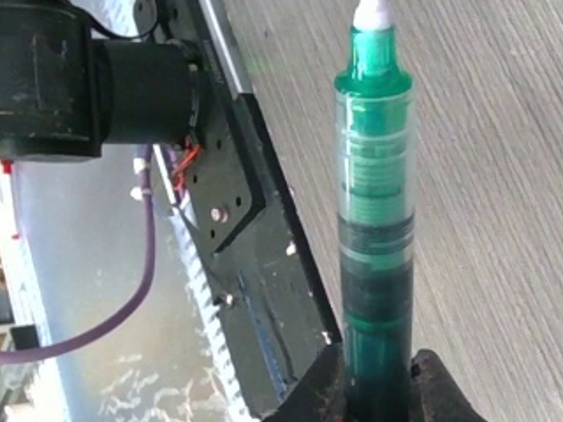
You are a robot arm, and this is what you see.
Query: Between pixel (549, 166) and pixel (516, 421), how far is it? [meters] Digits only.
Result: 0.105
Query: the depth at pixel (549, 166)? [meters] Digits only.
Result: 0.276
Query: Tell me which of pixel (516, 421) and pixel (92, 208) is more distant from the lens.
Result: pixel (92, 208)
